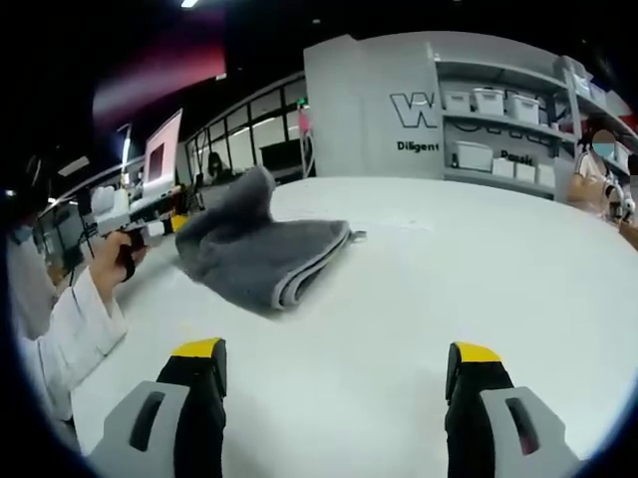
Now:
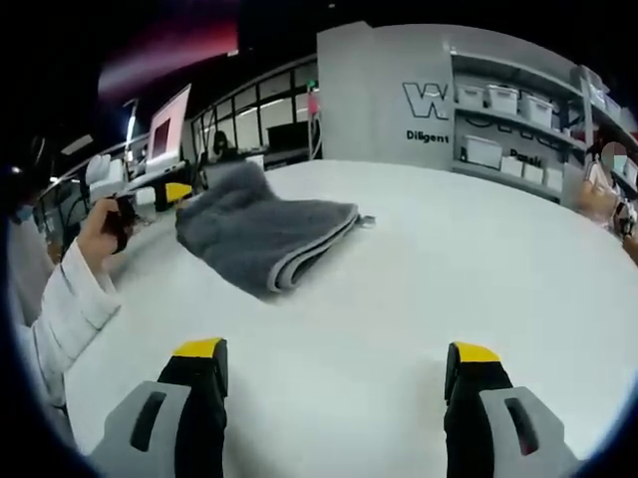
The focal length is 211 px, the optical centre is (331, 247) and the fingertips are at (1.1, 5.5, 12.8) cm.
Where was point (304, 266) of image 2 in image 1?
[305, 283]
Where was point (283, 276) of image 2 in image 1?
[286, 293]
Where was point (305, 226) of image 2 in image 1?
[302, 244]
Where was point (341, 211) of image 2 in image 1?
[333, 228]
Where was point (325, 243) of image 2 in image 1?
[322, 260]
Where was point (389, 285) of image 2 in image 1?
[383, 297]
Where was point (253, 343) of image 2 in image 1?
[259, 359]
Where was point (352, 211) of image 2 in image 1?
[344, 228]
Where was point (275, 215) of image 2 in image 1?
[273, 235]
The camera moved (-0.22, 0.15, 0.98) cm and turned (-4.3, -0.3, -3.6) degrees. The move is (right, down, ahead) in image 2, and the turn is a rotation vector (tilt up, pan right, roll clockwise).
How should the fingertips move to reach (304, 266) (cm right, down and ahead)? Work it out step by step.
Same point in image 1: (305, 283)
Lens distortion: small
Corrected for the turn = (305, 283) rotated by (4.3, 0.3, 3.6) degrees = (305, 265)
Shift in x = 305 - 304 = 1 px, too small to triangulate
Depth ≈ 21.8 cm
Right of the camera = (x - centre x) · depth / focal length = (304 - 331) · 21.8 / 211 = -2.8 cm
Down from the camera = (y - centre y) · depth / focal length = (266 - 247) · 21.8 / 211 = 2.0 cm
From the fingertips = (right, down, depth) - fingertips = (-2.8, 2.0, 21.8) - (1.1, 5.5, 12.8) = (-3.9, -3.5, 9.0) cm
Would closing now pinch that exact spot? no
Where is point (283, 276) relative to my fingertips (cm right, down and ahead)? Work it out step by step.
Same point in image 1: (286, 293)
Lens distortion: small
Corrected for the turn = (286, 293) rotated by (4.3, 0.3, 3.6) degrees = (285, 274)
Shift in x = 285 - 283 = 2 px, too small to triangulate
Depth ≈ 18.3 cm
Right of the camera = (x - centre x) · depth / focal length = (283 - 331) · 18.3 / 211 = -4.2 cm
Down from the camera = (y - centre y) · depth / focal length = (276 - 247) · 18.3 / 211 = 2.5 cm
From the fingertips = (right, down, depth) - fingertips = (-4.2, 2.5, 18.3) - (1.1, 5.5, 12.8) = (-5.3, -3.0, 5.5) cm
Would closing now pinch that exact spot? no
